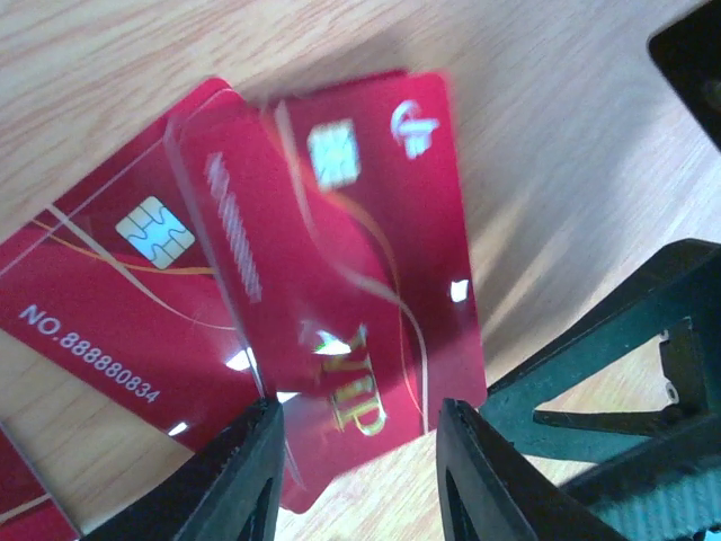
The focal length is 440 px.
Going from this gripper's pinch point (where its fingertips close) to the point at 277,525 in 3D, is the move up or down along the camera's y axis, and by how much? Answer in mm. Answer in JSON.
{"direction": "down", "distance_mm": 30}

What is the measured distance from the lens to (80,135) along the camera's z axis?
68 millimetres

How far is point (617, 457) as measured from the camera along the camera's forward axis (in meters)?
0.077

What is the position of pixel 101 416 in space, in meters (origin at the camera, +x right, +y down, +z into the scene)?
(-0.046, 0.027, 0.079)

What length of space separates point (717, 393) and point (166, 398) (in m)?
0.138

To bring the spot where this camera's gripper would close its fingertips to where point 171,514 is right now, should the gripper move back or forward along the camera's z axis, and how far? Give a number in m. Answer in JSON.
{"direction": "back", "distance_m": 0.042}

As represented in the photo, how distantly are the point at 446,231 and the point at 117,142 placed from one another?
6.7 cm

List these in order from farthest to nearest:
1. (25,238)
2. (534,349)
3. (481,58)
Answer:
(534,349) → (481,58) → (25,238)

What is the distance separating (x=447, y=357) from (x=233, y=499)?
6.3 centimetres

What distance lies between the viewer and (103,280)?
74mm

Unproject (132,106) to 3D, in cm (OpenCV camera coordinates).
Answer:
(-3.7, -2.6, 7.2)

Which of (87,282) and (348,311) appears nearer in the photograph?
(87,282)

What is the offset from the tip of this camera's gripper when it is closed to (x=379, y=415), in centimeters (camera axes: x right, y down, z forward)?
(0.5, 0.2, 1.2)

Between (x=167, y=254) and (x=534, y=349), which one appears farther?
(x=534, y=349)

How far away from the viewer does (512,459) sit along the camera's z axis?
0.067m

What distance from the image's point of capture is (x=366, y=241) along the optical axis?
9.3 centimetres

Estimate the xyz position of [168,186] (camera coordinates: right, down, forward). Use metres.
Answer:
(-0.033, -0.014, 0.076)

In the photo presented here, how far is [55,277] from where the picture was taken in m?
0.070

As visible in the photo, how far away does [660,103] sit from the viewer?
17.0 centimetres

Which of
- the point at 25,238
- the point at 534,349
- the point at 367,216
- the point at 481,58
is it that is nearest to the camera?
the point at 25,238

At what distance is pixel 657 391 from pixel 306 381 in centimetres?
22.5

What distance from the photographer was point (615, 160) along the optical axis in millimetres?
160

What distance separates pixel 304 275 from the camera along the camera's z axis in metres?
0.089

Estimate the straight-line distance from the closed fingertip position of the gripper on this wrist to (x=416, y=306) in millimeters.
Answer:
29

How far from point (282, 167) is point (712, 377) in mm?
124

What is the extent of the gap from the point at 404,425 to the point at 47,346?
0.261 ft
